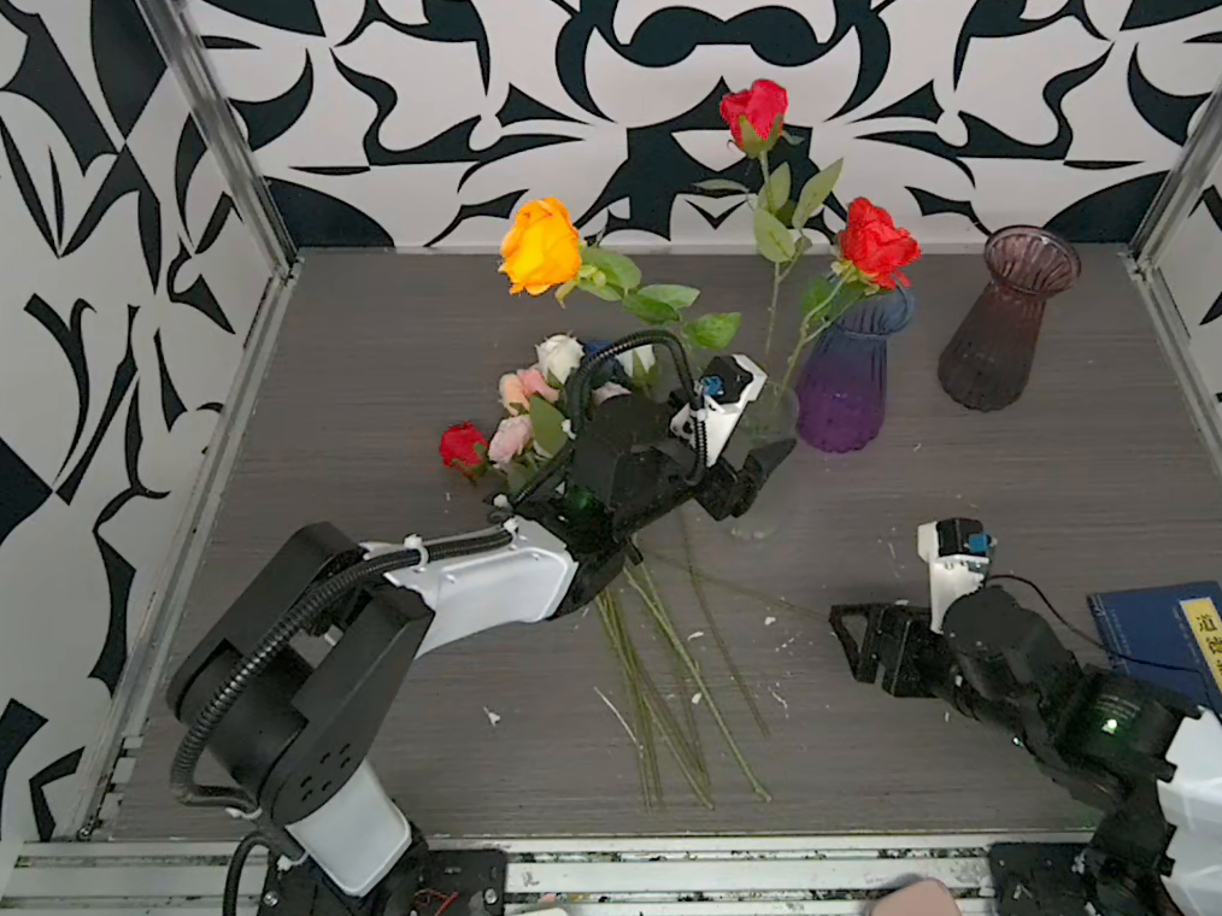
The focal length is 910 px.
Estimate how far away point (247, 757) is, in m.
0.45
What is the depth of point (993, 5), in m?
1.01
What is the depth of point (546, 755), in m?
0.83
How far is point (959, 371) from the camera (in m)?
1.06
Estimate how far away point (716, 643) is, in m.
0.90
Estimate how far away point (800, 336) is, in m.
0.82
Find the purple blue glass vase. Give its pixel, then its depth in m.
(839, 388), 1.072 m
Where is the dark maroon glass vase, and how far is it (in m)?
(988, 357), 1.017 m
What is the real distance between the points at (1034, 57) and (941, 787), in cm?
80.0
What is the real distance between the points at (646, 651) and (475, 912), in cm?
25.9
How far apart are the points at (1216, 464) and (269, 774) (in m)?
1.06
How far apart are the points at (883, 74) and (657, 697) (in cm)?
74.8
